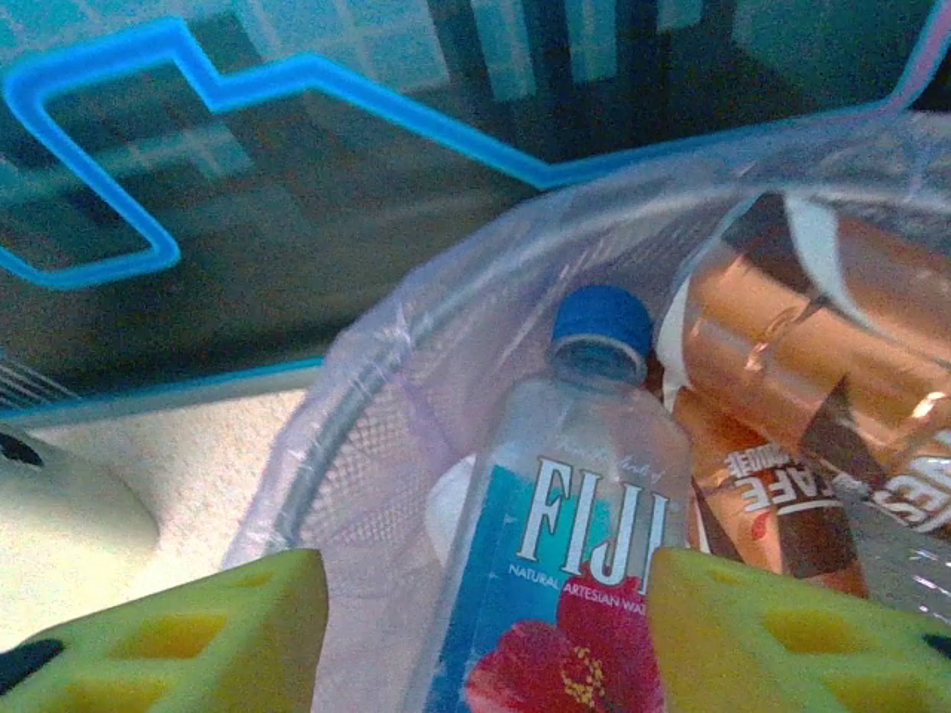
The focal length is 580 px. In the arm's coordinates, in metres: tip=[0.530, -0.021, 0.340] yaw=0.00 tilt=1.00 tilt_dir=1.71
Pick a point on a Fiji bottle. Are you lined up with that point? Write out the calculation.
Fiji bottle: pixel (587, 536)
Where the gripper would land, going straight down: (522, 607)
Error right in the picture ≈ 0.015 m
Error up in the picture ≈ 0.015 m
Picture right, in the arm's axes = (cos(yaw), sin(yaw)) = (cos(0.00), sin(0.00)) = (1.000, 0.000)
Picture up, in the arm's axes = (-sin(yaw), cos(yaw)) = (0.000, 1.000)
Move = error right × picture right + error up × picture up = 0.015 × (1.000, 0.000) + 0.015 × (0.000, 1.000) = (0.015, 0.015) m
Goal = tip + move = (0.530, -0.021) + (0.015, 0.015) = (0.545, -0.006) m
Length of the move = √(0.015² + 0.015²) = 0.021 m
Lined up (within 0.02 m)? 0.021 ≥ 0.02, so no
